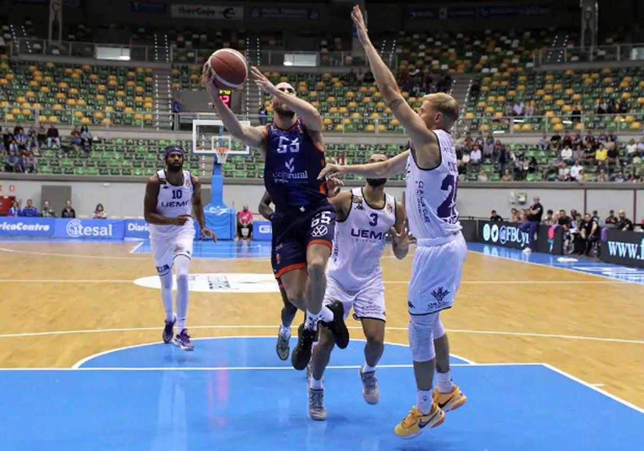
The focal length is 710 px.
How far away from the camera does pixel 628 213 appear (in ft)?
90.6

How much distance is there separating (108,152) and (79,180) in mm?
1856

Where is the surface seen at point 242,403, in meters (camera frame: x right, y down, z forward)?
(-0.63, 1.41, 5.65)

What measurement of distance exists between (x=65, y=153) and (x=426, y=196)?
96.2ft

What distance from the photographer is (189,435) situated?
4.79 m

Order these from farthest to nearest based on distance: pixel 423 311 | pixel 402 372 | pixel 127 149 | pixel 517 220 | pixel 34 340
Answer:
pixel 127 149 → pixel 517 220 → pixel 34 340 → pixel 402 372 → pixel 423 311

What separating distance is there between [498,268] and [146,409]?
14057 millimetres

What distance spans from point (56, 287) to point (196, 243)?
13.4m

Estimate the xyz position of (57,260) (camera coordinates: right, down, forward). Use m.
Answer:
(-6.91, 0.90, 18.64)

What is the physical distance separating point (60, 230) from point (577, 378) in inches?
964

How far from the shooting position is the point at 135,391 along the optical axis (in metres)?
5.89

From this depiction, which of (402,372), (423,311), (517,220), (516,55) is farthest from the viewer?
(516,55)

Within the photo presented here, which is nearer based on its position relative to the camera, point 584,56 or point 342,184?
point 342,184

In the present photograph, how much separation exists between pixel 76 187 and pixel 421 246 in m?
28.3

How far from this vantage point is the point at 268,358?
7395 millimetres

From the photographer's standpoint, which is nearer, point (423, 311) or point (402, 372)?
point (423, 311)

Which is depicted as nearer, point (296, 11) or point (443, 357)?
point (443, 357)

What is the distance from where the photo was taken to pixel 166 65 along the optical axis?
3862cm

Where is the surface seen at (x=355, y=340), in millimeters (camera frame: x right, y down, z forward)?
(389, 1358, 8422)

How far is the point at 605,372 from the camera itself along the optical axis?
697 cm

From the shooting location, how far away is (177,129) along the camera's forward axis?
32.8 metres

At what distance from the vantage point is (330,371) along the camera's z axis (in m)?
6.87

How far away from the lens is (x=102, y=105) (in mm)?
35438
